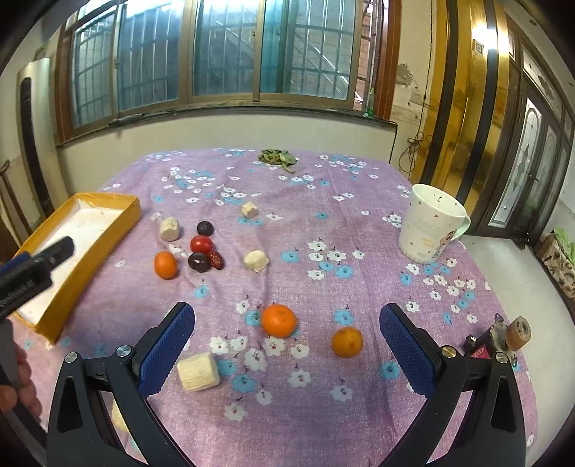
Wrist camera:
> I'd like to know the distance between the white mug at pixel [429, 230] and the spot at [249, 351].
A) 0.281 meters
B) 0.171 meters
A
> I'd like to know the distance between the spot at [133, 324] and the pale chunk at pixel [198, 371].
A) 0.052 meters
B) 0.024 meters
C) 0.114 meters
C
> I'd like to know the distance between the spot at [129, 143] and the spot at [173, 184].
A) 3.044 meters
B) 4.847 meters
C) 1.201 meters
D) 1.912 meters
C
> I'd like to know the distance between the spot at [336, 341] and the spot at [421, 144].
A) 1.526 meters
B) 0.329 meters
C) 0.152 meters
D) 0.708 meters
A
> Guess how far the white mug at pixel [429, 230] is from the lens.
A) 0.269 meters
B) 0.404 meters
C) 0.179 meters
A
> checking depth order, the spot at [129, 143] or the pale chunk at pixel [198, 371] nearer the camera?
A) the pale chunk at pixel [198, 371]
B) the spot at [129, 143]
A
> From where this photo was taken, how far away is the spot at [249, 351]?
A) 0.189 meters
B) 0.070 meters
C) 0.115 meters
A
